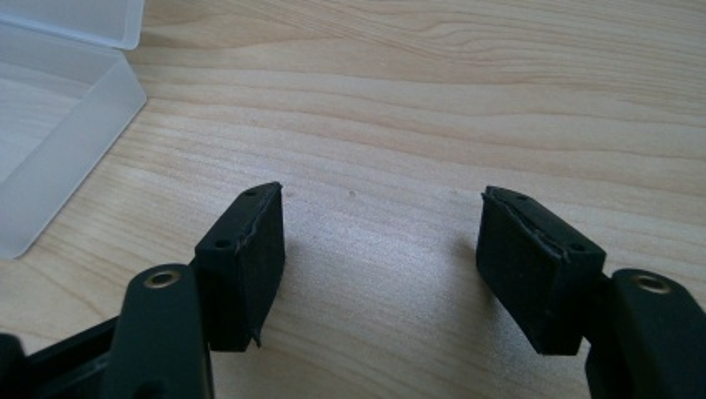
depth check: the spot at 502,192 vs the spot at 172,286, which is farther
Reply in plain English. Of the spot at 502,192 and the spot at 172,286, the one farther from the camera is the spot at 502,192.
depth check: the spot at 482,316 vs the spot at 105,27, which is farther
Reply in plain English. Of the spot at 482,316 and the spot at 105,27, the one farther from the camera is the spot at 105,27.
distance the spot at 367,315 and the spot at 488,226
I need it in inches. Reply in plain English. In the real scene, the spot at 367,315 and the spot at 488,226 are separated by 1.6 inches, point to point.
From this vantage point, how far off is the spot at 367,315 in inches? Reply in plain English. The spot at 367,315 has a depth from the camera of 3.9 inches.
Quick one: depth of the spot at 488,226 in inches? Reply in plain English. Along the camera's viewing axis, the spot at 488,226 is 3.4 inches out.
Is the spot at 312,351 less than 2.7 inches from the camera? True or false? false
